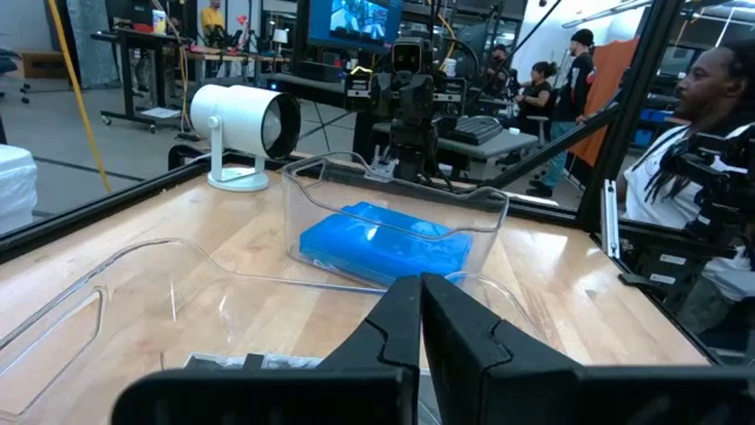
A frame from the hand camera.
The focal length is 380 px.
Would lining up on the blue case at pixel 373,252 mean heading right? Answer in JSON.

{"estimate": false}

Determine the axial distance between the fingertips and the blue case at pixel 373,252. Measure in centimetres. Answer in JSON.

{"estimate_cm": 31.0}

